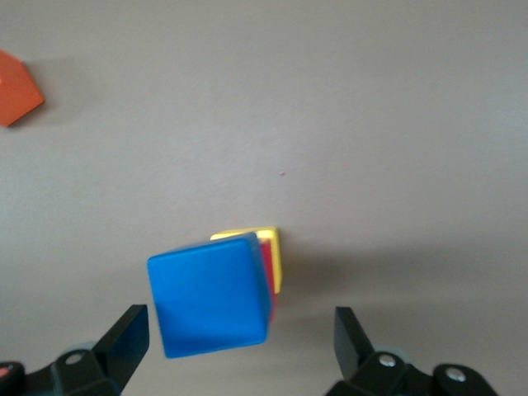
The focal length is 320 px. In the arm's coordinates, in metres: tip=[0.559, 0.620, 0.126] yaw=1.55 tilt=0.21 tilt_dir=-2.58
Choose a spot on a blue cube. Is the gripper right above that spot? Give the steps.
Blue cube: pixel (210, 301)
Going straight down, the gripper lands at: (245, 315)
Error right in the picture ≈ -0.012 m
Error up in the picture ≈ 0.013 m
Picture right, in the arm's axes = (cos(yaw), sin(yaw)) = (cos(1.55), sin(1.55)) = (0.021, 1.000)
Picture up, in the arm's axes = (-sin(yaw), cos(yaw)) = (-1.000, 0.021)
Move = error right * picture right + error up * picture up = -0.012 * (0.021, 1.000) + 0.013 * (-1.000, 0.021) = (-0.013, -0.012) m
New position = tip + move = (0.559, 0.620) + (-0.013, -0.012) = (0.546, 0.608) m
Distance to move = sqrt((-0.013)^2 + (-0.012)^2) = 0.018 m
Lined up (within 0.02 m)? 0.018 < 0.02, so yes
